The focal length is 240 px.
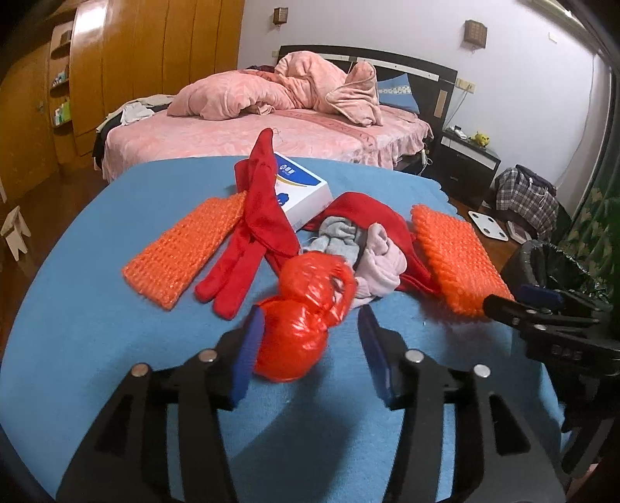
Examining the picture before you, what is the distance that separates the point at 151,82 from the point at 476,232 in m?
3.50

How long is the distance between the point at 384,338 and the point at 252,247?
0.14 metres

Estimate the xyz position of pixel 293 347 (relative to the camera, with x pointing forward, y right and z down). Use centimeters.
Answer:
(11.0, -0.9, 4.5)

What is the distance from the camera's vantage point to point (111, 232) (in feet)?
0.67

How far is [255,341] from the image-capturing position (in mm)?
97

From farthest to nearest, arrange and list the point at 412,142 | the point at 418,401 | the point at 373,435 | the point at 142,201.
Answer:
the point at 412,142 > the point at 142,201 > the point at 373,435 > the point at 418,401

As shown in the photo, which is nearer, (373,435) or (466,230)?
(373,435)

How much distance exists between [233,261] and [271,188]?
7.5 centimetres

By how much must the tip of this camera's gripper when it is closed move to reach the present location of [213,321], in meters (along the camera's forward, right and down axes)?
(0.023, -0.069, 0.013)

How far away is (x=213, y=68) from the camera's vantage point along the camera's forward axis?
7.472 ft

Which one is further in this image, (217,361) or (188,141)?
(188,141)

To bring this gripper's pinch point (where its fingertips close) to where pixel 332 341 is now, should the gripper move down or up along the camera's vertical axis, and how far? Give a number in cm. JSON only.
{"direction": "down", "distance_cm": 2.5}

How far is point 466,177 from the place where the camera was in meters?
1.44

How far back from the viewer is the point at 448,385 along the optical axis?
0.06 meters

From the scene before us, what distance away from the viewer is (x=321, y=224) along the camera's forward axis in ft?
0.70

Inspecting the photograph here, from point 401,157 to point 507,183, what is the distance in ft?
3.35

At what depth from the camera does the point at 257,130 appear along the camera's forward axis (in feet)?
2.18

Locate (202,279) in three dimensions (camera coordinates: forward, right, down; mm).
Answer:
(177, -88, 20)

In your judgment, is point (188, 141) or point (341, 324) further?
point (188, 141)

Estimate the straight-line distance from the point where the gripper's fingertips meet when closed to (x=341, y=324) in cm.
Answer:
4.5

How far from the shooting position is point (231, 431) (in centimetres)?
10.1

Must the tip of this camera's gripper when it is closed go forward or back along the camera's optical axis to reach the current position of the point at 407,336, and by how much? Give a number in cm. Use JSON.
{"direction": "forward", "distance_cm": 3.2}

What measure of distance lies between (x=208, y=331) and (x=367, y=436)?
0.12m

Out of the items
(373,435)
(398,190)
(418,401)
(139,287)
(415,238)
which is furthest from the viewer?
(398,190)

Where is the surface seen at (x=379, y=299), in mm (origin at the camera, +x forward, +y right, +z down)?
(187, 55, 37)

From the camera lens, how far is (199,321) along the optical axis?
0.15m

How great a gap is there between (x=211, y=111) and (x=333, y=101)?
50.7 cm
